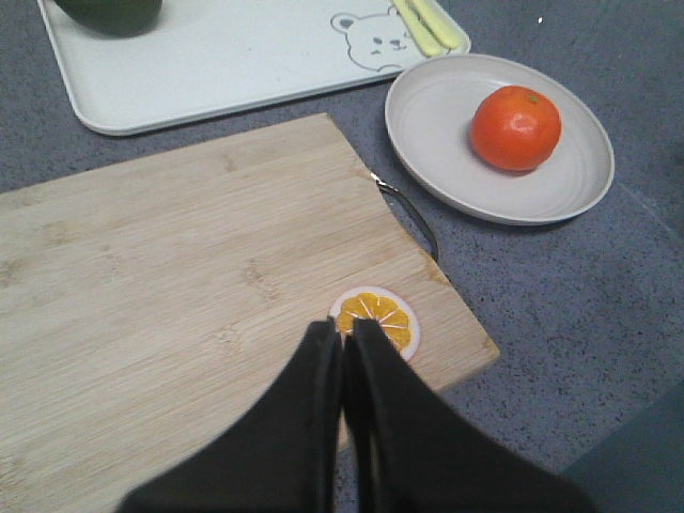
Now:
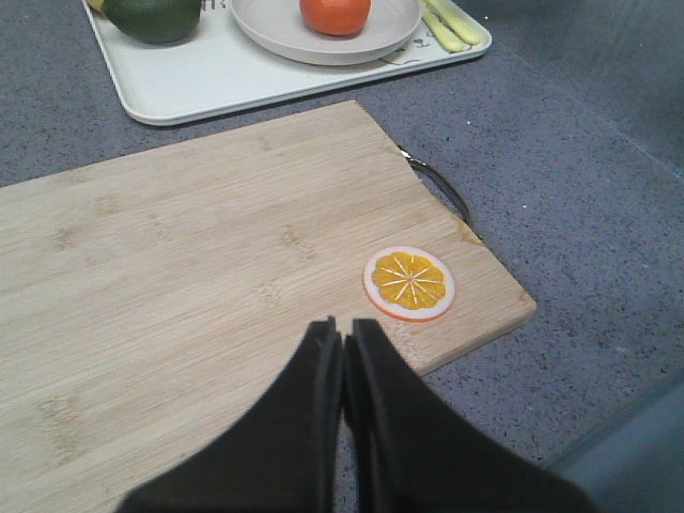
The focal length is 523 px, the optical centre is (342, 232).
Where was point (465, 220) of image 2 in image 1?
[433, 255]
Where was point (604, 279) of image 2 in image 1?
[566, 319]
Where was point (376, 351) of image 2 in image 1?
on the gripper
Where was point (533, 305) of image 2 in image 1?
[497, 352]
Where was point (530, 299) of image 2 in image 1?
[494, 346]
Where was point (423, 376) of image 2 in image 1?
hidden
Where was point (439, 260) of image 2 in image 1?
[405, 302]
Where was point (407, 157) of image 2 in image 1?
[378, 181]
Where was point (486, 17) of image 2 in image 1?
[465, 16]
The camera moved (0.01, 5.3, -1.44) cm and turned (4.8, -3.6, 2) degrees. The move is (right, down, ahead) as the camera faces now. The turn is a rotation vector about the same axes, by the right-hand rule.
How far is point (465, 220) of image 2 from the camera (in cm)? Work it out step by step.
Same point in image 1: (433, 255)
Lens distortion: small
Corrected for the turn = (433, 255) rotated by (-4.8, 3.6, -2) degrees = (470, 296)
Disparity in y = 296 - 220 = 76 px
Pixels from centre = 296 - 232 = 64 px
Depth = (focal length * move down - pixels from centre * move ahead) / disparity = (523 * 5.3 - 64 * (-1.44)) / 76 = (2771.9 - (-92.16)) / 76 = 2864.06 / 76 = 37.7 cm
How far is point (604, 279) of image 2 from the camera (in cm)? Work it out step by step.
Same point in image 1: (566, 319)
Lens distortion: small
Corrected for the turn = (566, 319) rotated by (-4.8, 3.6, -2) degrees = (614, 359)
Disparity in y = 359 - 279 = 80 px
Pixels from centre = 359 - 232 = 127 px
Depth = (focal length * move down - pixels from centre * move ahead) / disparity = (523 * 5.3 - 127 * (-1.44)) / 80 = (2771.9 - (-182.88)) / 80 = 2954.78 / 80 = 36.9 cm
